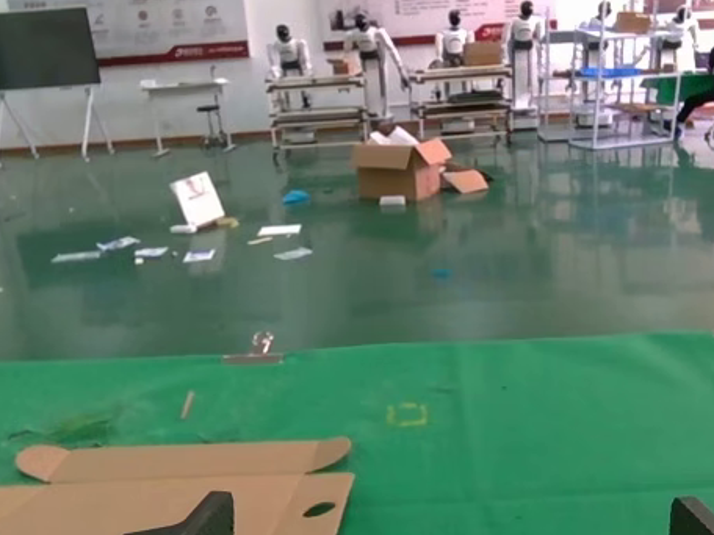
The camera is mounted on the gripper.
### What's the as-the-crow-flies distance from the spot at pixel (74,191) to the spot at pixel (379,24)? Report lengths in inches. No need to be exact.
That's roughly 132 in.

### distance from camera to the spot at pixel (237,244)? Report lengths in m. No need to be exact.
The spot at pixel (237,244) sits about 3.82 m away.

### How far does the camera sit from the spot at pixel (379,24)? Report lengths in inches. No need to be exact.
Roughly 249 in from the viewpoint.

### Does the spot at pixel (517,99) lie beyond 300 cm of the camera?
yep

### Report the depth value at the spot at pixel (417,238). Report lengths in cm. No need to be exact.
Looks like 373 cm.

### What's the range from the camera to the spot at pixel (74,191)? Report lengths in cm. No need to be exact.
549 cm.

